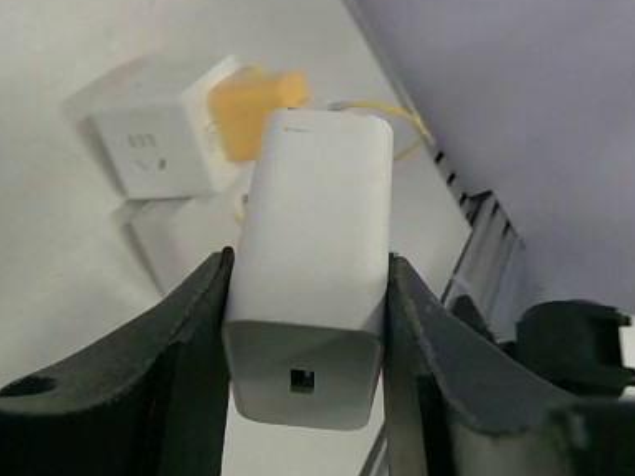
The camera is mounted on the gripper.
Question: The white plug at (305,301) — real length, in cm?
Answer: 7.2

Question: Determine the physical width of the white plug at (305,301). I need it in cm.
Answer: 2.9

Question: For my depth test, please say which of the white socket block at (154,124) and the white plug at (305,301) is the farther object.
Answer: white socket block

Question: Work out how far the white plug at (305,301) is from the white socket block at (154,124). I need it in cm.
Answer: 22.8

